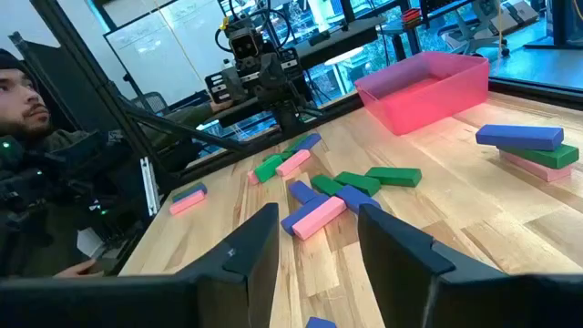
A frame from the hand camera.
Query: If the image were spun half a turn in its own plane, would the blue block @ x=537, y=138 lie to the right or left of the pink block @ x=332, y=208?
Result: Left.
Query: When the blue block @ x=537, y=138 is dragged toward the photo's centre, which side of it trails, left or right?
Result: Right.
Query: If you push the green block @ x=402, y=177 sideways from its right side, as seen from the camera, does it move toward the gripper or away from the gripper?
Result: Toward the gripper.
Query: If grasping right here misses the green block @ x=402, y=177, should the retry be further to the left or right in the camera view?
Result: Right.
